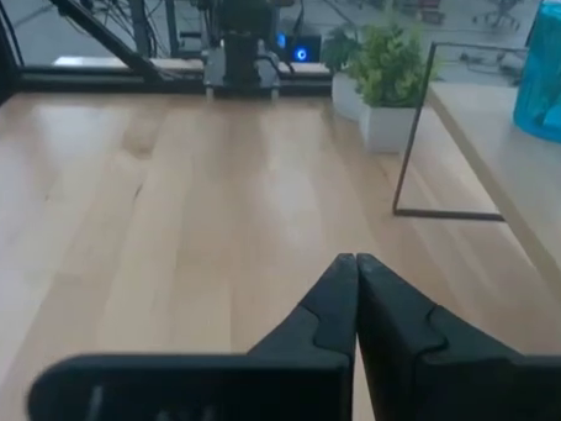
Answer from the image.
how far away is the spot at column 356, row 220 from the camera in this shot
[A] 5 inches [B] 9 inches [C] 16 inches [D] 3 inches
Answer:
C
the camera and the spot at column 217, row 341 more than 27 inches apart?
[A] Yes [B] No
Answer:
B
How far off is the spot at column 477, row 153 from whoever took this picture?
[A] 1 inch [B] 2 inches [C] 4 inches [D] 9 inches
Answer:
D
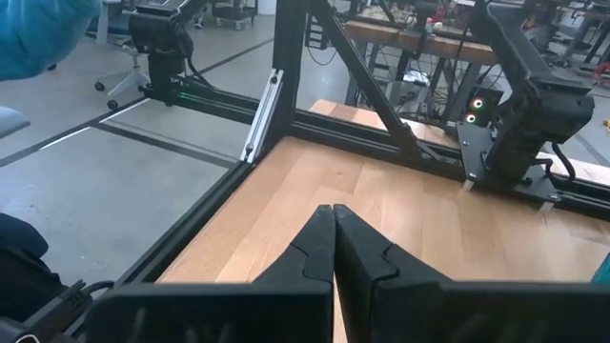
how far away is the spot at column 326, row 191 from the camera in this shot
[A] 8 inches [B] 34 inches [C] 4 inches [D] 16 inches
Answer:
D
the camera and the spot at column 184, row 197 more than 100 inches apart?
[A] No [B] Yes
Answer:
A
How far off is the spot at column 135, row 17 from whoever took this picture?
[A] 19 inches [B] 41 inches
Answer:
A
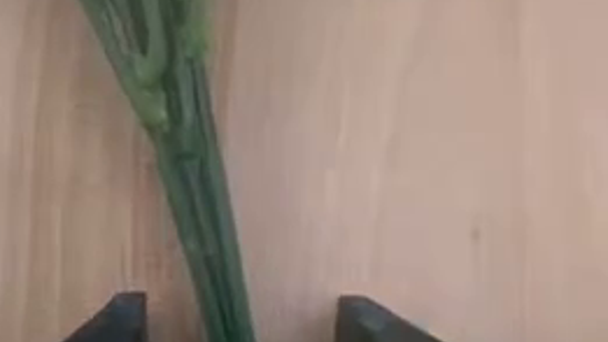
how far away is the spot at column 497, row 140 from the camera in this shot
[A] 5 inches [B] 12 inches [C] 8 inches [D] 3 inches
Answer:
A
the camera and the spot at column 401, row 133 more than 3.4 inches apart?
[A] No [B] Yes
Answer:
B
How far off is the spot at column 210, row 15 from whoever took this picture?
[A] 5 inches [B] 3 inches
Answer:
A
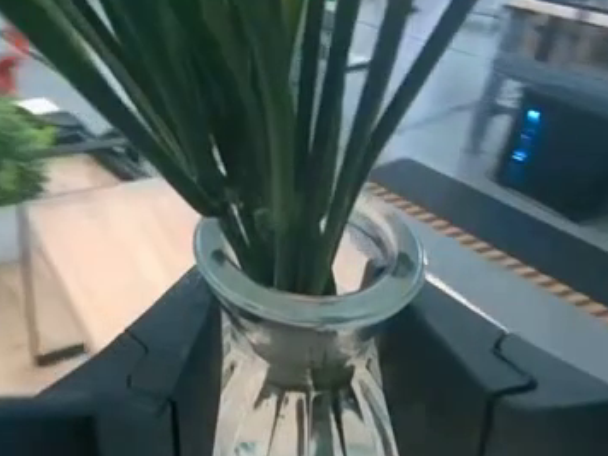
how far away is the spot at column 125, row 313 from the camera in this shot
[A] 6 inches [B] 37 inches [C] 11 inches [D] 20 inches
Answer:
C
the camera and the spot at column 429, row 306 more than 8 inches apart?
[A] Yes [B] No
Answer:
B
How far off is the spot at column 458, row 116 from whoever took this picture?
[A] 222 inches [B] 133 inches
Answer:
B
